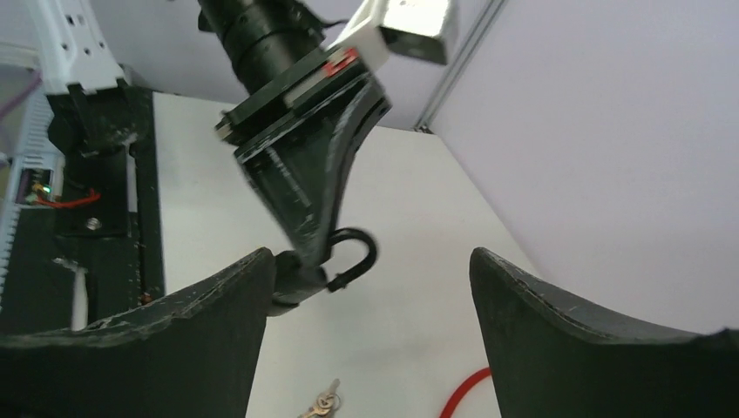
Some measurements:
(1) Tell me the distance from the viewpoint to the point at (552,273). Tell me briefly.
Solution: It's 0.777 metres away.
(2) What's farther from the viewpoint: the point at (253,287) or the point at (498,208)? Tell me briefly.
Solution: the point at (498,208)
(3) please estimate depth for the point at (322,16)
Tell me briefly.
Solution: 0.764 metres or so.
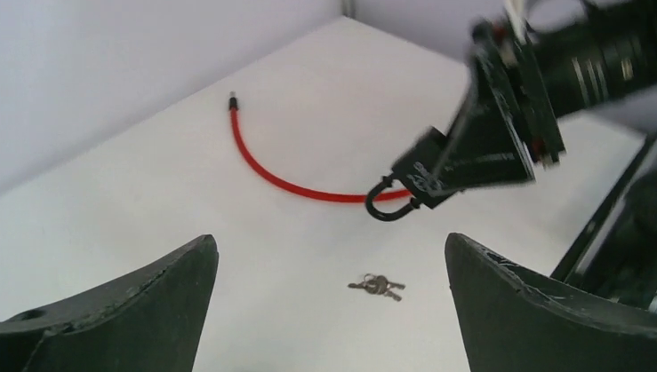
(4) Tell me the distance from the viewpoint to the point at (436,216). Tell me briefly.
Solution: It's 0.540 metres away.
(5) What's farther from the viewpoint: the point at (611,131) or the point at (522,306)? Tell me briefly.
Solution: the point at (611,131)
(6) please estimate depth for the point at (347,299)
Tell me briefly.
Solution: 0.466 metres or so.
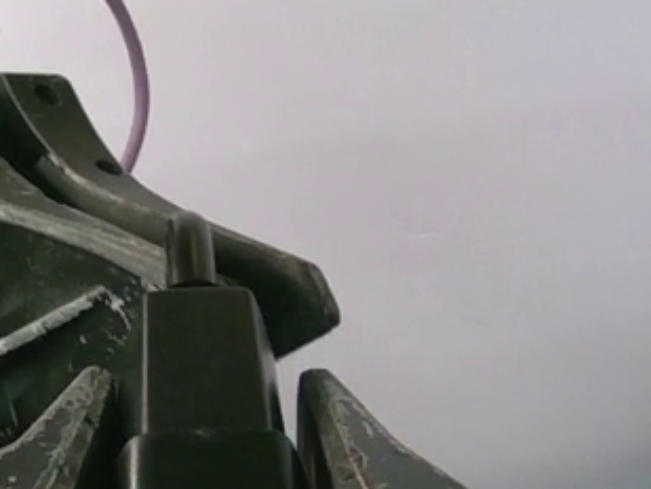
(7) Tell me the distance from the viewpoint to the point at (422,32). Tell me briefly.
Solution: It's 0.803 metres away.
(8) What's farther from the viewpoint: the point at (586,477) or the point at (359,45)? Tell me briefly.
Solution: the point at (586,477)
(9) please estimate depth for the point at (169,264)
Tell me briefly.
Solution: 0.137 metres or so.
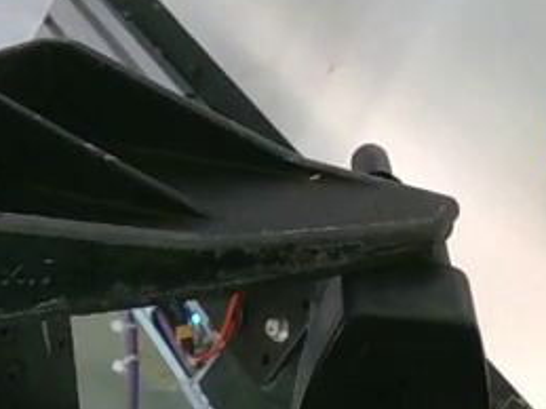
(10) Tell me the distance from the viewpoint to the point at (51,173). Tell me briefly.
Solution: It's 0.145 metres away.
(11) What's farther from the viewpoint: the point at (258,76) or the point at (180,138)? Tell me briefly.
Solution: the point at (258,76)
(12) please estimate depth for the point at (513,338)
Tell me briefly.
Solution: 0.415 metres or so.
